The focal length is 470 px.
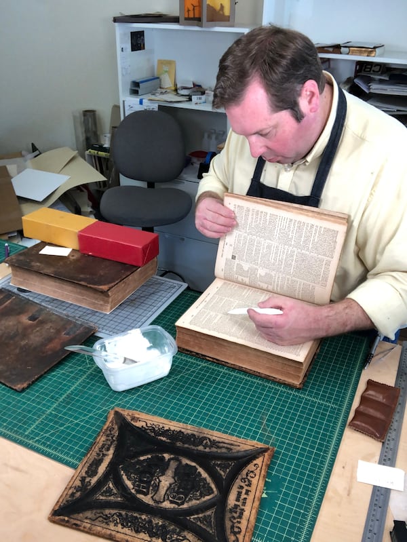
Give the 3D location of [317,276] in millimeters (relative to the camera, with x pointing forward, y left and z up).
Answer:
(1129, -274, -13)

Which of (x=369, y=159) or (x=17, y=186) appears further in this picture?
(x=17, y=186)

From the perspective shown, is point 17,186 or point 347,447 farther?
point 17,186

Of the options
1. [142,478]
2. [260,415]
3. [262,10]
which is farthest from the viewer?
[262,10]

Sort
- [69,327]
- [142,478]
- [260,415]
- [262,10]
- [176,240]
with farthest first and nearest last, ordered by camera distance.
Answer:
[176,240] > [262,10] > [69,327] > [260,415] > [142,478]

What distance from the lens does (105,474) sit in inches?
33.7

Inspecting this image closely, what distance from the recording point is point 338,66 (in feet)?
8.27

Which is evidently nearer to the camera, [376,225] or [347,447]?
[347,447]

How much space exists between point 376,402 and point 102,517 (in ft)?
2.01

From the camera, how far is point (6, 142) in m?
3.48

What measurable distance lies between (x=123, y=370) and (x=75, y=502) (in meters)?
0.29

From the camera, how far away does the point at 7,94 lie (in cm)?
332

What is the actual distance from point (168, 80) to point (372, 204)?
231cm

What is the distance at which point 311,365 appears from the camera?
1.15m

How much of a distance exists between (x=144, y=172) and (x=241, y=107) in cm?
170

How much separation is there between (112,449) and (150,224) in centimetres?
157

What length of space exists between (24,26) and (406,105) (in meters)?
2.54

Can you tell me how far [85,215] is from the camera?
290 cm

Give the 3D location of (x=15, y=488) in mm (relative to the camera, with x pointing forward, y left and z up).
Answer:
(847, 337, -391)

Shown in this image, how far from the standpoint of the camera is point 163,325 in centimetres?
128

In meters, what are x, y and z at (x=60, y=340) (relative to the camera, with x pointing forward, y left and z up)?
(1.19, 0.36, -0.18)

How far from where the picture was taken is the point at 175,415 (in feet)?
3.27

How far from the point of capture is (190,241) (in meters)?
2.95
